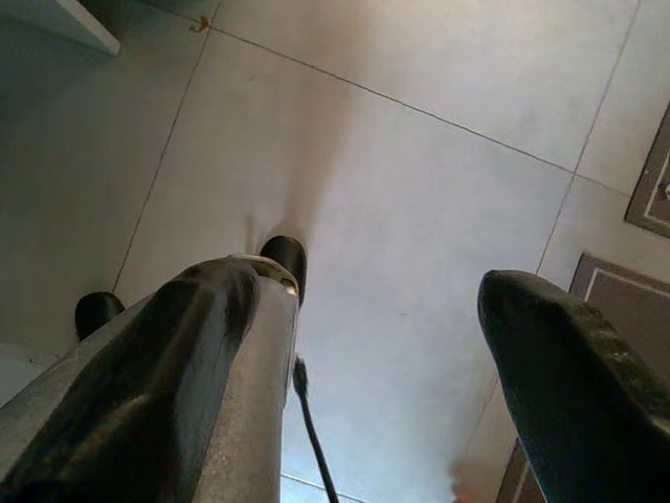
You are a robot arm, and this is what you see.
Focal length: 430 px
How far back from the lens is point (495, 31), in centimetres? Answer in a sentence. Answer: The camera depth at point (495, 31) is 60.8 cm.
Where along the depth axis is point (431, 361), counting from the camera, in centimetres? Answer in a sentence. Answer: The depth of point (431, 361) is 64.1 cm.
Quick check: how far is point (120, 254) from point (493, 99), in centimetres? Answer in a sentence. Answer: A string stretched from point (120, 254) to point (493, 99) would measure 58.1 cm.
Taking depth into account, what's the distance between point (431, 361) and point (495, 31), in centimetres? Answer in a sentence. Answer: The vector from point (431, 361) to point (495, 31) has a length of 49.2 cm.
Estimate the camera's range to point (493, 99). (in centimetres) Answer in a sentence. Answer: Point (493, 99) lies at roughly 61.6 cm from the camera.
